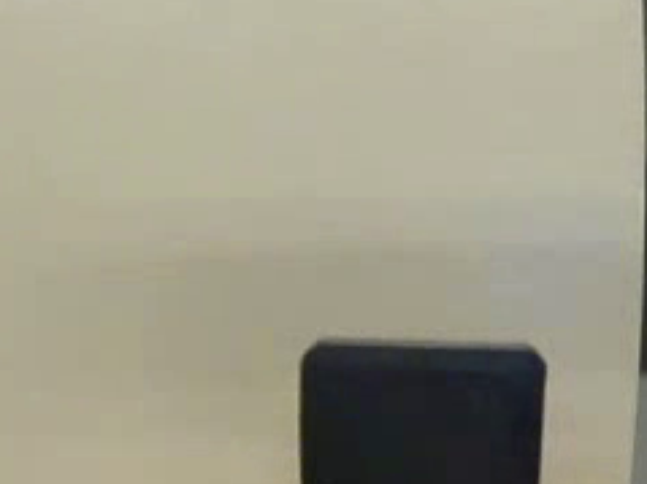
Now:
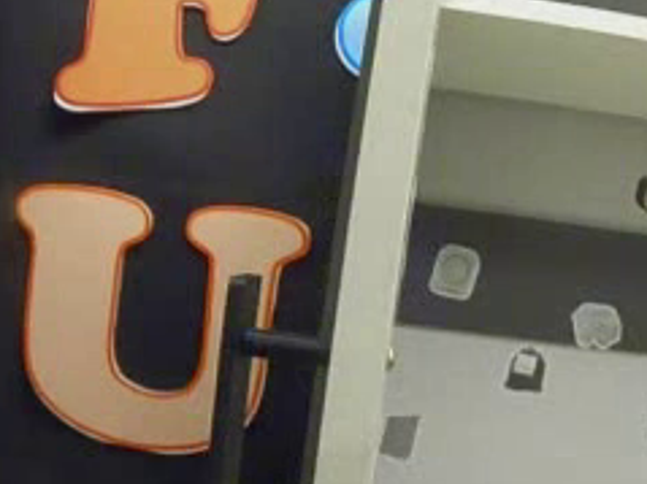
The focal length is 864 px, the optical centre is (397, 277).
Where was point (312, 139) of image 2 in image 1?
hidden
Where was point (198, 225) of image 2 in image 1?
out of view
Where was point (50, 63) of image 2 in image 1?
out of view
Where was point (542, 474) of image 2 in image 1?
out of view
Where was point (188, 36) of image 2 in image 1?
out of view
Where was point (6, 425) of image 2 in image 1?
out of view
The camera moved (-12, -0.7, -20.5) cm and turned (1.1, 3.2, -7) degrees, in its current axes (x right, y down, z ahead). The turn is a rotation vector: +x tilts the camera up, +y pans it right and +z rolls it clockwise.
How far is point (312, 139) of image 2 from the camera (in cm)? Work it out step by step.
Match in image 1: hidden, so can't triangulate
Estimated depth ≈ 56.6 cm
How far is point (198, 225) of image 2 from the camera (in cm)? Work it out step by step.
Match in image 1: out of view, so can't triangulate
Estimated depth ≈ 56.4 cm
